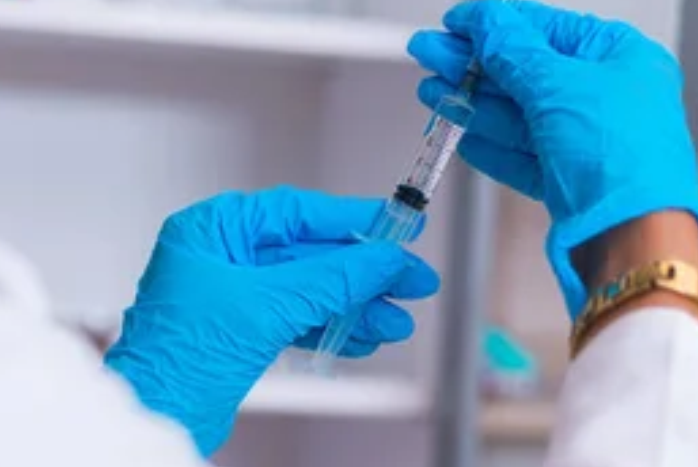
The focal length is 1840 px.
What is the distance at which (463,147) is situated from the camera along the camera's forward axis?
1080mm

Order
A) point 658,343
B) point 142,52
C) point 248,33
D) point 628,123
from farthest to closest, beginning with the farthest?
point 142,52 → point 248,33 → point 628,123 → point 658,343

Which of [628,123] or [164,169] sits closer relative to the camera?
[628,123]

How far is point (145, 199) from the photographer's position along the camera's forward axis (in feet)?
5.72

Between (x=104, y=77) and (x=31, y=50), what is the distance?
8cm

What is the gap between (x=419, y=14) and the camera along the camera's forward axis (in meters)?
1.56

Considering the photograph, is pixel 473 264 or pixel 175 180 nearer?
pixel 473 264

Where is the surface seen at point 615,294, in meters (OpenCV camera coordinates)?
(0.12, 0.03, 0.81)

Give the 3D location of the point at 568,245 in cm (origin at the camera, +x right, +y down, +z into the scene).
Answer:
(10, 1, 87)

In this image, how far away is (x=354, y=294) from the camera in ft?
3.44

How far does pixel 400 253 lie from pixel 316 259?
0.05m

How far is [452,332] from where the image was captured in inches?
56.9

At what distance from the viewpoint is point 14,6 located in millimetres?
1363

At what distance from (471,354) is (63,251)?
49 cm

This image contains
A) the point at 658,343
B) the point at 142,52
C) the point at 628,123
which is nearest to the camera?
the point at 658,343

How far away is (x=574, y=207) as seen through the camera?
3.01 ft

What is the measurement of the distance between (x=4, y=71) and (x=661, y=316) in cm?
107

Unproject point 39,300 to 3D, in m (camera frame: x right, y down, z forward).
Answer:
(-0.09, 0.02, 0.55)

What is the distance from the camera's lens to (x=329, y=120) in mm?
1747

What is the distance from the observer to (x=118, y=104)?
1739 millimetres

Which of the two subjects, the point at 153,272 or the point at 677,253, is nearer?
the point at 677,253

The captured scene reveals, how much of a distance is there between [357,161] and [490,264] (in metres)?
0.21

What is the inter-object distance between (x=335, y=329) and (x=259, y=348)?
0.06 metres
